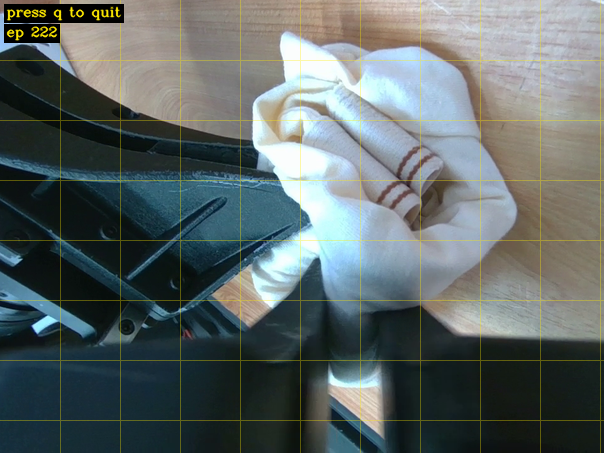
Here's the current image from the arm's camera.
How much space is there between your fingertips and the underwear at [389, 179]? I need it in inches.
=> 2.1 inches
